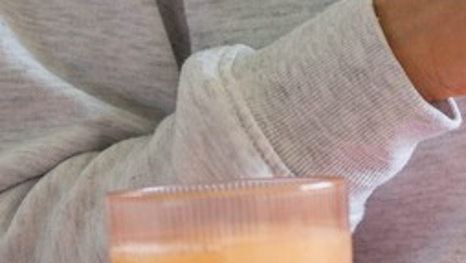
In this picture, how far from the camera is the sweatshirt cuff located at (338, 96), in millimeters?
Approximately 808 millimetres.
